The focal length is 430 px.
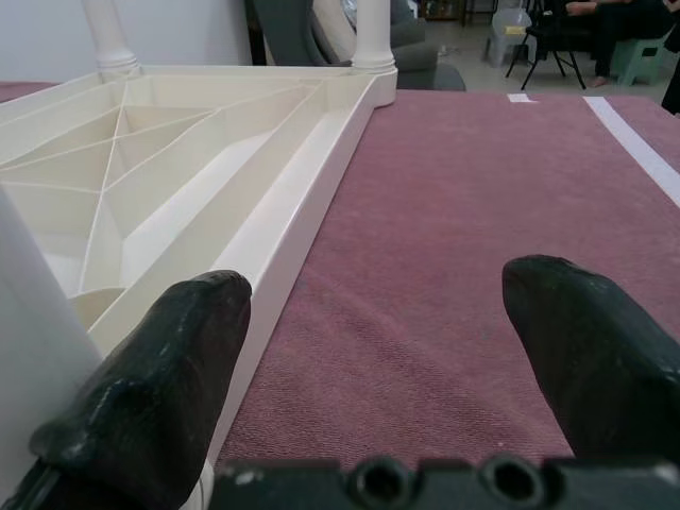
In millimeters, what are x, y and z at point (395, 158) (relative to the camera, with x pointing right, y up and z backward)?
(47, 79, -374)

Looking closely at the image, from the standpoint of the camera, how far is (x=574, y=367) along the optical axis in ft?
0.241

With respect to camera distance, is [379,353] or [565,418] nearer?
[565,418]

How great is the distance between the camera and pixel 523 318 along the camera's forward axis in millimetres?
94

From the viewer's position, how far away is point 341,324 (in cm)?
20.7

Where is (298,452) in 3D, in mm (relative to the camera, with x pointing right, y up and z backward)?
(-16, -72, -152)

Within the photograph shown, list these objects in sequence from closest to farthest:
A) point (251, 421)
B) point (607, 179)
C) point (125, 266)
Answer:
point (251, 421) → point (125, 266) → point (607, 179)

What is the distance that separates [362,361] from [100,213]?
0.161 meters

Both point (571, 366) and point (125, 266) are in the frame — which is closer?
point (571, 366)

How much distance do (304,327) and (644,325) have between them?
156 mm

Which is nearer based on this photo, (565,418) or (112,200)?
(565,418)

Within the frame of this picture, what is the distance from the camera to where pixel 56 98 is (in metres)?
0.402

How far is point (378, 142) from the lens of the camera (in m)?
0.410

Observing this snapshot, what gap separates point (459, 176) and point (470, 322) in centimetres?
17.1

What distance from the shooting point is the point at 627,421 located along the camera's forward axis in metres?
0.063

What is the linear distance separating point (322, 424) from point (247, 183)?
0.162 m

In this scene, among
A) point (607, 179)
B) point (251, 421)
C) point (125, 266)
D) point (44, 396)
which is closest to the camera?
point (44, 396)

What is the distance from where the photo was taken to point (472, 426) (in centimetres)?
15.8

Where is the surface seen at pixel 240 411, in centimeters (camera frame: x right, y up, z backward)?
(-3.9, -6.3, -16.6)

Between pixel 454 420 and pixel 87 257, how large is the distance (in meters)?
0.171

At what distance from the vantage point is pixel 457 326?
0.201m

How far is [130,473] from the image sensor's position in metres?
0.057
